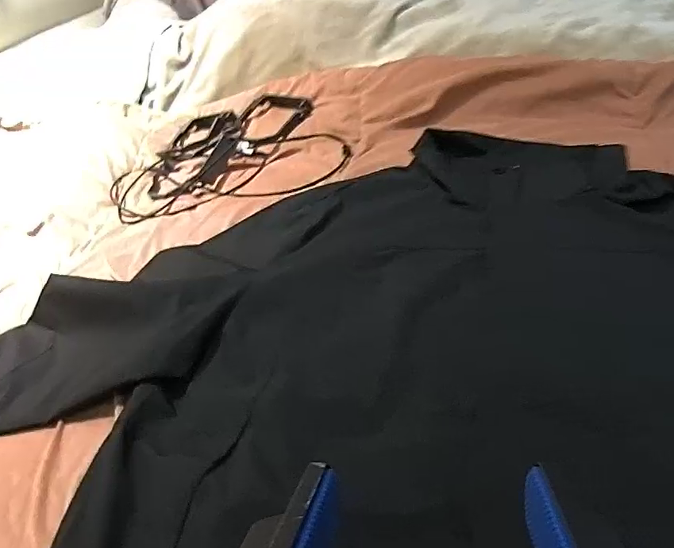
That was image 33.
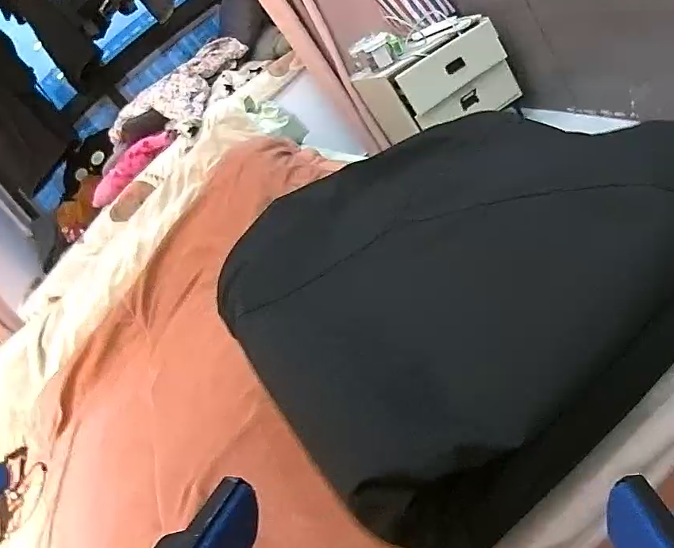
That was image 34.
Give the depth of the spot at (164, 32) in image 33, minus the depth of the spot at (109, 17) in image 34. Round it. -76 centimeters
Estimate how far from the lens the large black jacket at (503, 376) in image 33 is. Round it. approx. 27 centimeters
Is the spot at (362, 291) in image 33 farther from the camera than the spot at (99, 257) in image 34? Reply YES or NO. NO
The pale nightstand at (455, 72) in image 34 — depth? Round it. approx. 140 centimeters
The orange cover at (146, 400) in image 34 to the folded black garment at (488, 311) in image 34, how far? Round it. approx. 67 centimeters
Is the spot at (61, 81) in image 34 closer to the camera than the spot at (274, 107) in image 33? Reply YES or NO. NO
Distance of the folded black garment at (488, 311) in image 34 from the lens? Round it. approx. 20 centimeters
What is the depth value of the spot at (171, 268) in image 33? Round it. approx. 47 centimeters
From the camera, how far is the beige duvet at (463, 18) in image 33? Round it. approx. 84 centimeters
